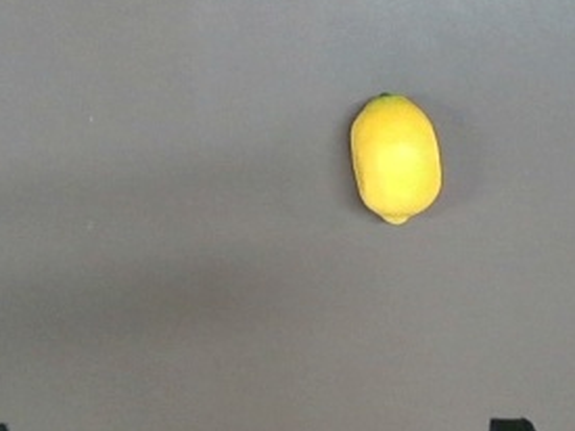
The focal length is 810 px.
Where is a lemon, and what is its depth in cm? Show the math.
Pixel: (394, 143)
Opposite edges: (387, 94), (405, 220)
Apparent size = √((405 − 387)² + (220 − 94)²) = 127 px
Physical size ≈ 8.9 cm
Distance = focal length × physical size ÷ apparent size = 810 × 8.9 ÷ 127 = 56.8 cm
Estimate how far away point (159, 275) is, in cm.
62.5
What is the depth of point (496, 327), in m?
0.62
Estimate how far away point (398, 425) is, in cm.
63.5
